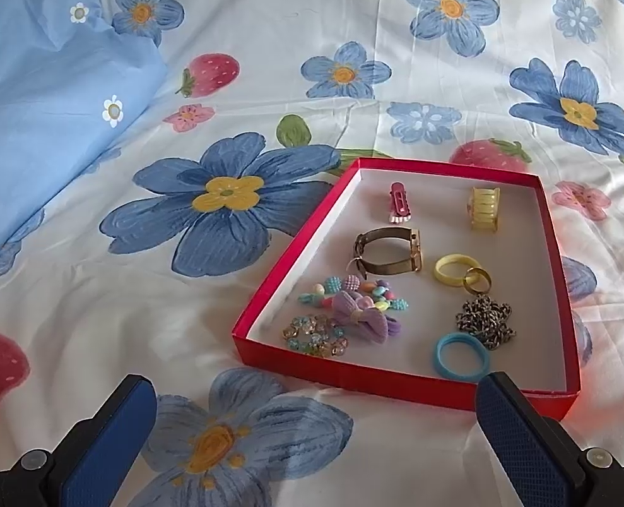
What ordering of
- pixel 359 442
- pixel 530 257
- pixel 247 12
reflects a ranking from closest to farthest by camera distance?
pixel 359 442 < pixel 530 257 < pixel 247 12

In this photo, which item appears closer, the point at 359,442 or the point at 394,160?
the point at 359,442

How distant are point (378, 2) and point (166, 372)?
0.624 metres

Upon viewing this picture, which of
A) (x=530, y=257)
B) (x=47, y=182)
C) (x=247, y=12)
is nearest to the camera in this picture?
(x=530, y=257)

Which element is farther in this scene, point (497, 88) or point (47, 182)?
point (497, 88)

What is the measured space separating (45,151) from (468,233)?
1.740 feet

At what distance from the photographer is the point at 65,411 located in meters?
0.215

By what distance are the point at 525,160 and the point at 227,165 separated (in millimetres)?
386

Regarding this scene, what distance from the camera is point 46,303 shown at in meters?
0.298

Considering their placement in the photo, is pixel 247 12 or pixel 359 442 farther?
pixel 247 12

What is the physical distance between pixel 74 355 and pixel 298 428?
0.193m

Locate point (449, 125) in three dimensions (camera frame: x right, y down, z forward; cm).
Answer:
(20.4, -19.1, 53.3)

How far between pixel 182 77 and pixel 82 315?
0.533 meters

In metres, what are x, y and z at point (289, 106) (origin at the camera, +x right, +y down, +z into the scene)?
(-0.035, -0.226, 0.568)

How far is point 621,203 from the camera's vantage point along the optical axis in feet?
1.175

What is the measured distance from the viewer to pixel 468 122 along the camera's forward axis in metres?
0.532

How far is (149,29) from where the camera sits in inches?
24.54

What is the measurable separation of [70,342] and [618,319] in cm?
43.1

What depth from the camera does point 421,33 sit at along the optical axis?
56.6 cm

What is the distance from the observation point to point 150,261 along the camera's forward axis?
0.344 metres

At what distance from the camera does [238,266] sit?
0.330m

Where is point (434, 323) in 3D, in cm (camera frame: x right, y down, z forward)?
(8.6, 4.9, 26.2)

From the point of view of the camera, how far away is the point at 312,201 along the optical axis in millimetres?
398
